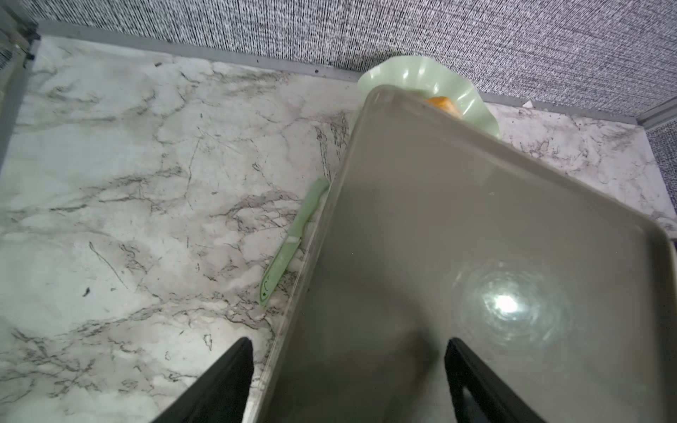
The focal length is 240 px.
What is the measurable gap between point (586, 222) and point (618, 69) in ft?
1.797

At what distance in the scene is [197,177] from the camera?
0.283m

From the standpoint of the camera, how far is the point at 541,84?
18.08 inches

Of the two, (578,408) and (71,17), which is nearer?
(578,408)

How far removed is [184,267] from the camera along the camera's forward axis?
0.846ft

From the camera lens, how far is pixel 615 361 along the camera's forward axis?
4.84 inches

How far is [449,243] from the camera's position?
11.2 cm

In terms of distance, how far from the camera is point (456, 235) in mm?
114

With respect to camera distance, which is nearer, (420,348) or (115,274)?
(420,348)

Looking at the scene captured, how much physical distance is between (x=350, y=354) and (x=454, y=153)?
102mm

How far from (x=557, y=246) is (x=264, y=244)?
0.866 feet

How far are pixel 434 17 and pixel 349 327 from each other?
0.410 metres

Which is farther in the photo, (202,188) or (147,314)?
(202,188)

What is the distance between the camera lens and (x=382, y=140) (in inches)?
4.51

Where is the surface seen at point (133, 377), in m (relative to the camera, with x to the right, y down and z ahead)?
(-0.203, 0.147, 0.226)

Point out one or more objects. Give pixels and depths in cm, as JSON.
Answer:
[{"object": "pale green plastic knife", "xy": [285, 252], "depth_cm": 28.7}]

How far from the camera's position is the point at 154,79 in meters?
0.297

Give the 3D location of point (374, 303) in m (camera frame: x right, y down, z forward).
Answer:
(0.013, 0.035, 0.099)
